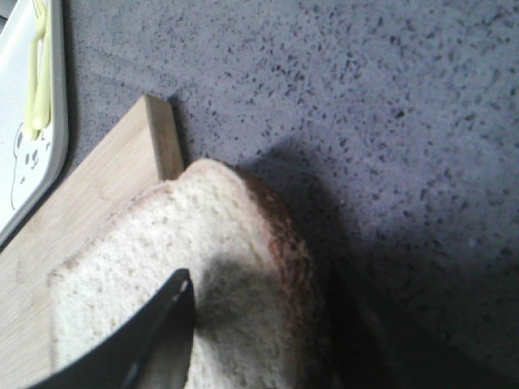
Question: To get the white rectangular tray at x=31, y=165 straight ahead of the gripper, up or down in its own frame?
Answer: down

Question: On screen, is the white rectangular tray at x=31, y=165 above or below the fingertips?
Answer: above

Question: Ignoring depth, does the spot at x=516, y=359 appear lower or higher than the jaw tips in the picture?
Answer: lower

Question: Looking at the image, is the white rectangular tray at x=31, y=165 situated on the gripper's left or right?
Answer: left

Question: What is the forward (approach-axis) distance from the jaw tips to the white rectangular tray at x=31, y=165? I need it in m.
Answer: 0.235 meters

